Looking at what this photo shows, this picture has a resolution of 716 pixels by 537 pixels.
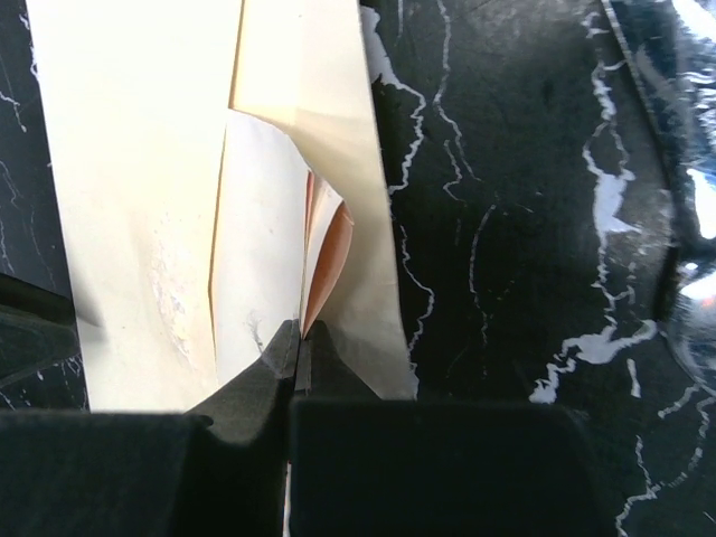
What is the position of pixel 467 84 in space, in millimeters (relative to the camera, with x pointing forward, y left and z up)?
(123, -27, 46)

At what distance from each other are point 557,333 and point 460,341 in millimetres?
27

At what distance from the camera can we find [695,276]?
114 mm

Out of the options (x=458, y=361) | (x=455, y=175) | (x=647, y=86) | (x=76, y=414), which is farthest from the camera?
(x=458, y=361)

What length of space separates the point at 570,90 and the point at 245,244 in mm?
104

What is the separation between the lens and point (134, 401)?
22.3 cm

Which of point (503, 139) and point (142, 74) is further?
point (142, 74)

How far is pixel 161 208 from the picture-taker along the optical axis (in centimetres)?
17.5

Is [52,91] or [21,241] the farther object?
[21,241]

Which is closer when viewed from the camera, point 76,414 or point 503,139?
point 76,414

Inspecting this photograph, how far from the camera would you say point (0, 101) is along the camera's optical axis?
189mm

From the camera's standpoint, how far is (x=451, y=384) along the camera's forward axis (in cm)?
15.5

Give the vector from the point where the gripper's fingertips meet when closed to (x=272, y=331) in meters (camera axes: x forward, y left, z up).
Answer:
(0.021, 0.013, -0.003)

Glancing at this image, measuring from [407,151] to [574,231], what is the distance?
0.156 feet

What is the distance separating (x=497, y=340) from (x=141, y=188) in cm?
13.5

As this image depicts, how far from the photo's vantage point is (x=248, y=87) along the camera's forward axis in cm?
14.4

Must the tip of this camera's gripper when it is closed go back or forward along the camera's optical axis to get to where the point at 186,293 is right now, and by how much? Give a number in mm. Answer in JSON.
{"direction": "forward", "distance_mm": 37}

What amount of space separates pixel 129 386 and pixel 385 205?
0.159m

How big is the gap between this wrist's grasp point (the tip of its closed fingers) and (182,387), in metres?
0.091

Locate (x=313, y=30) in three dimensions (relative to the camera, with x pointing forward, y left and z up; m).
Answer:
(0.131, 0.012, 0.064)

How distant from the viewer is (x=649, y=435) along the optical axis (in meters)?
0.137

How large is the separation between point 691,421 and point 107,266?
210 mm

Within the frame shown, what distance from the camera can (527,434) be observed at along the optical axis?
33mm

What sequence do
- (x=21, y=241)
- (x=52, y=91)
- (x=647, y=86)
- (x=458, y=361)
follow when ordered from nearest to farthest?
(x=647, y=86) < (x=458, y=361) < (x=52, y=91) < (x=21, y=241)

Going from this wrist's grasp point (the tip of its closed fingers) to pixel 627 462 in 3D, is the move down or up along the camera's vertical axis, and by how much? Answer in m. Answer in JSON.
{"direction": "down", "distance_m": 0.037}

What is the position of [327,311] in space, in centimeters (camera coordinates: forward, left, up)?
(16.1, 1.0, -1.4)

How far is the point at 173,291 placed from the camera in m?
0.188
